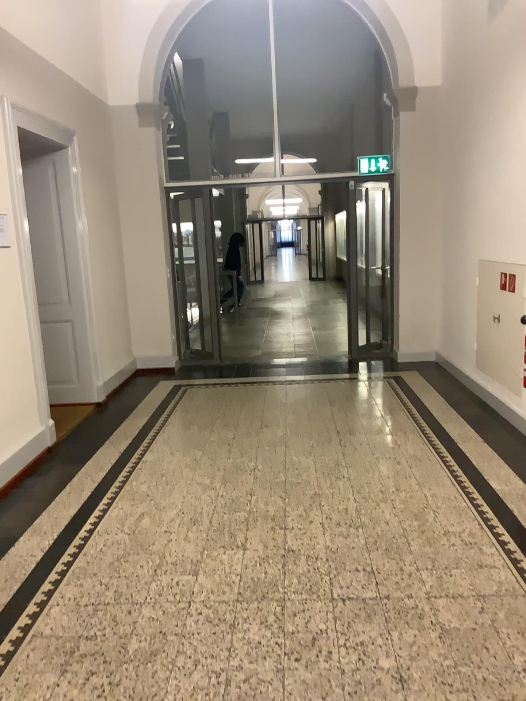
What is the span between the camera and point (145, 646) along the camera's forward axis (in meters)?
2.22

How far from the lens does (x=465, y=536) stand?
2.89 meters

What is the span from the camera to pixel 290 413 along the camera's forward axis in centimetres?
494

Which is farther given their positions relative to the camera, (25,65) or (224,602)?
(25,65)

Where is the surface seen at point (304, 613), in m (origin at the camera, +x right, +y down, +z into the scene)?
(0.17, 1.10, 2.37)

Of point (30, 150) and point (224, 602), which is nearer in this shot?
point (224, 602)

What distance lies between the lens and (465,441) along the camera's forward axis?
416 centimetres

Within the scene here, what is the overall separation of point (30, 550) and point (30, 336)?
1.67 meters

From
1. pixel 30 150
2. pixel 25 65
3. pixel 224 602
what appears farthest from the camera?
pixel 30 150

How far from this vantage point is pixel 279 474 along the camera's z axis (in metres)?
3.76

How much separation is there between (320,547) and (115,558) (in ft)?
3.30

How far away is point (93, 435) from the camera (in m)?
4.62

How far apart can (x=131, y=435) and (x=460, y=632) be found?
2985 mm

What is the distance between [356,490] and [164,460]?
138cm

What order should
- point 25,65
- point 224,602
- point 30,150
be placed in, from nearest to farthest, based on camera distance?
point 224,602, point 25,65, point 30,150

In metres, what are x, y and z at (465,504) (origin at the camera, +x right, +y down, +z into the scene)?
(1.13, 0.89, 3.24)

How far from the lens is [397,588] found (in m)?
2.50

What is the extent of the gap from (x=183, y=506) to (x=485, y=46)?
4.34m

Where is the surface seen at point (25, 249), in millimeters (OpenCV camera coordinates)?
(-1673, -660, 4121)

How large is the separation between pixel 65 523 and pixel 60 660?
3.73 ft

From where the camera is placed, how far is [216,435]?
177 inches

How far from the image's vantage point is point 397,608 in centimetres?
237

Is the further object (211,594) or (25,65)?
(25,65)
